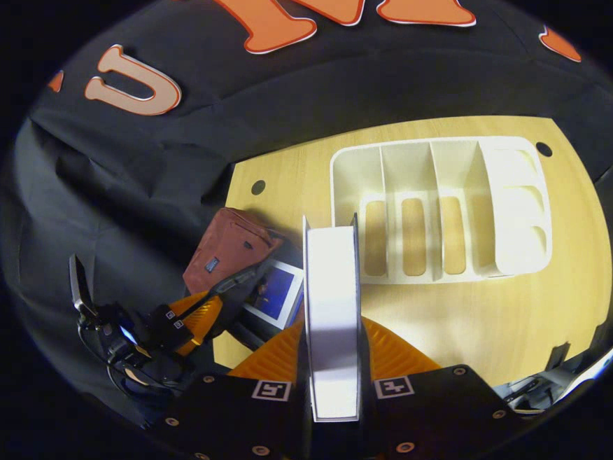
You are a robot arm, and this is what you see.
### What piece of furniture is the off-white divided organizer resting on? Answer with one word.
Table

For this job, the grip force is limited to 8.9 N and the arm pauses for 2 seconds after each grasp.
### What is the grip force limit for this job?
The grip force limit is 8.9 N.

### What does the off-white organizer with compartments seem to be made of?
It seems to be made of plastic.

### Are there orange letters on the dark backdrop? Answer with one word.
Yes

### How distant is pixel (215, 225) from the spot at (229, 248)? Use a full sentence.
The direct distance between the spot at (229, 248) and pixel (215, 225) works out to 3.5 in.

